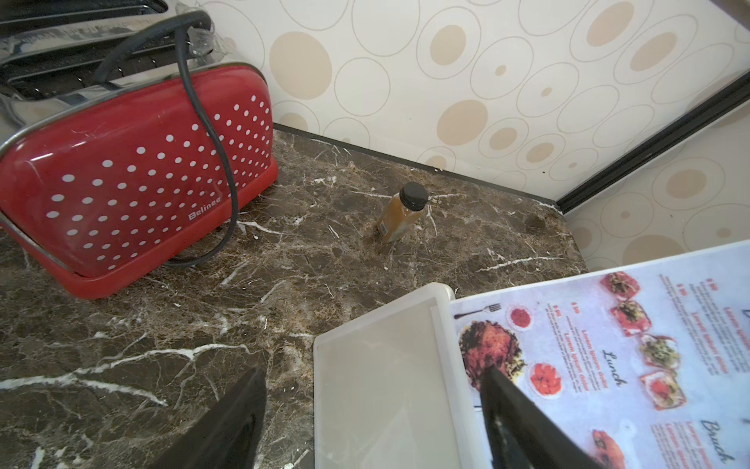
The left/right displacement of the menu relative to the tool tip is 14.4cm right.
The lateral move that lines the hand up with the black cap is 6.0cm right.
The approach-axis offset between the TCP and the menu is 4.4cm.
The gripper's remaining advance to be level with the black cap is 30.9cm.
